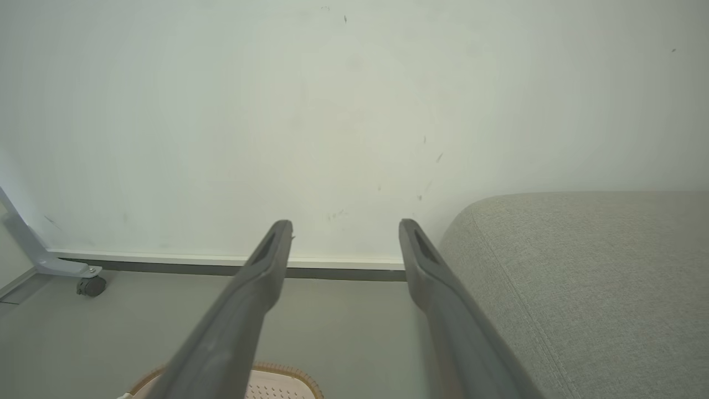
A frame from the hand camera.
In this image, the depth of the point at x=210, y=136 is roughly 0.544 m.
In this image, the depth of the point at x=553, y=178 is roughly 0.527 m.
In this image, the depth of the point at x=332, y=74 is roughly 0.469 m.
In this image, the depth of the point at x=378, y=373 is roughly 0.512 m.
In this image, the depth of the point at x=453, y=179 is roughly 0.547 m.
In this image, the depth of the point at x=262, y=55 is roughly 0.463 m.
